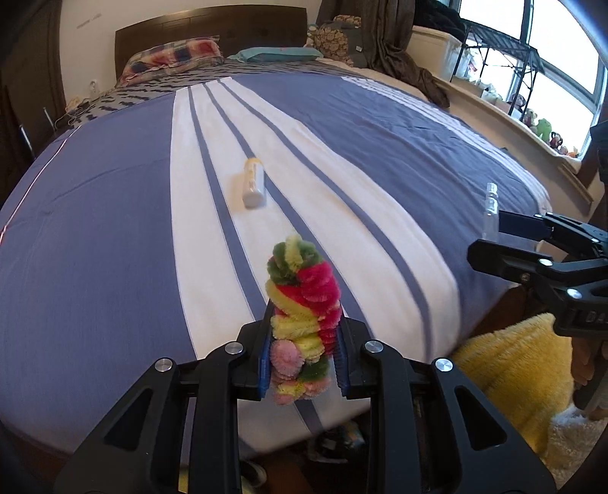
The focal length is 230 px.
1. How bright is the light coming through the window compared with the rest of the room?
The window is very bright and looks washed out, while the rest of the room is dimmer.
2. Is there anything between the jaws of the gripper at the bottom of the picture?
Yes, it has a fuzzy, multicoloured object in pink, yellow and green between its jaws.
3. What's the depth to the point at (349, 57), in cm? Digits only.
118.6
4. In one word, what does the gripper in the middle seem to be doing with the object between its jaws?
Holding
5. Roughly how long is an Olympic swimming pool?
50 metres
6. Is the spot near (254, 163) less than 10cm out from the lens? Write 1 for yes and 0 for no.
0
